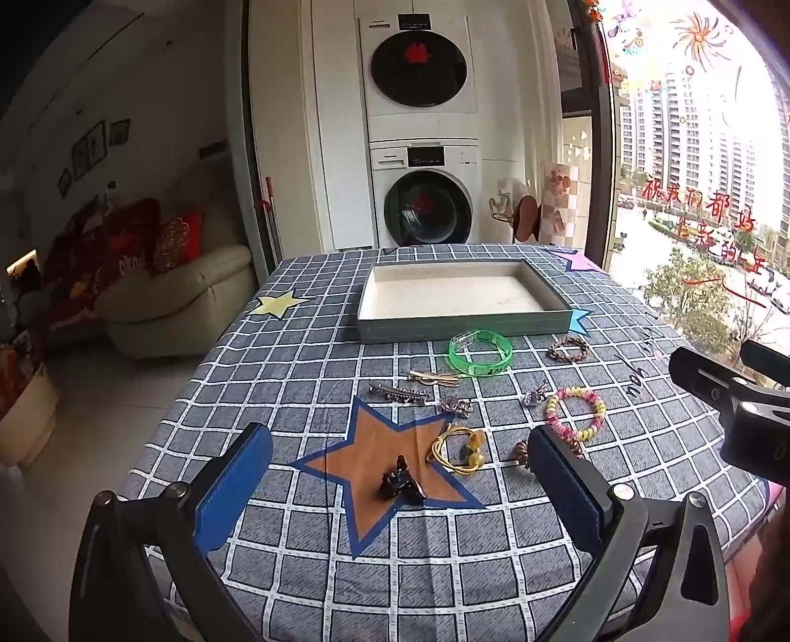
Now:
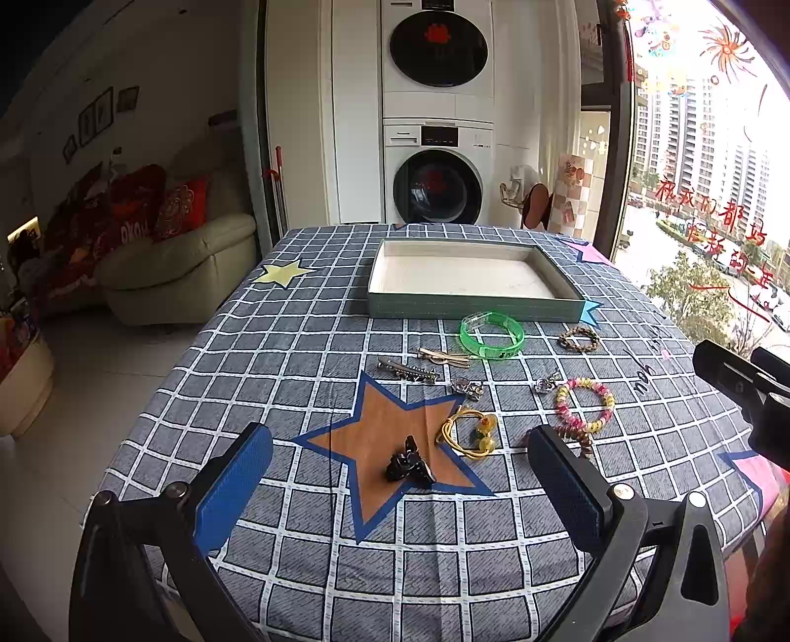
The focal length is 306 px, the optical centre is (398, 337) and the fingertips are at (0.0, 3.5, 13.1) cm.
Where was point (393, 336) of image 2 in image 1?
[384, 360]
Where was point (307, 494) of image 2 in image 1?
[305, 514]
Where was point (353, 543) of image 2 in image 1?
[349, 559]
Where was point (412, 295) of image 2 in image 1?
[401, 319]
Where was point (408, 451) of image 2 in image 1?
[399, 470]
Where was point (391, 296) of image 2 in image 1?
[381, 321]
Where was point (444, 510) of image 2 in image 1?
[436, 524]
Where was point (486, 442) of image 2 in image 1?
[475, 458]
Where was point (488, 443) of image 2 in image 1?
[477, 458]
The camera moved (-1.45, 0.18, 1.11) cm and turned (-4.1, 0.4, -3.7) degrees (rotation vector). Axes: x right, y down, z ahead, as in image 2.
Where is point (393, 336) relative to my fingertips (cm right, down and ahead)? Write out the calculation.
Same point in image 1: (384, 360)
Lens distortion: small
Corrected for the turn = (384, 360) rotated by (4.1, -0.4, 3.7) degrees = (381, 337)
Shift in x = 381 − 393 = -12 px
Pixels from centre = 381 − 398 = -17 px
Depth = (focal length × move right − pixels from centre × move ahead) ÷ shift = (306 × (-1.45) − (-17) × 1.11) ÷ (-12) = (-443.7 − (-18.87)) ÷ (-12) = -424.83 ÷ (-12) = 35.4 cm
Right of the camera = (x − centre x) × depth ÷ focal length = (393 − 398) × 35.4 ÷ 306 = -0.6 cm
Down from the camera = (y − centre y) × depth ÷ focal length = (336 − 337) × 35.4 ÷ 306 = -0.1 cm
From the fingertips = (right, down, depth) − fingertips = (-0.6, -0.1, 35.4) − (0.0, 3.5, 13.1) = (-0.6, -3.6, 22.3) cm
Between the fingers? no
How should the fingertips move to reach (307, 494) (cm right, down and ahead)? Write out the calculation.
Same point in image 1: (305, 514)
Lens distortion: too large to triangulate
Depth ≈ 19.8 cm
Right of the camera ≈ -6.7 cm
Down from the camera ≈ 11.6 cm
From the fingertips = (right, down, depth) − fingertips = (-6.7, 11.6, 19.8) − (0.0, 3.5, 13.1) = (-6.7, 8.1, 6.7) cm
Between the fingers? no
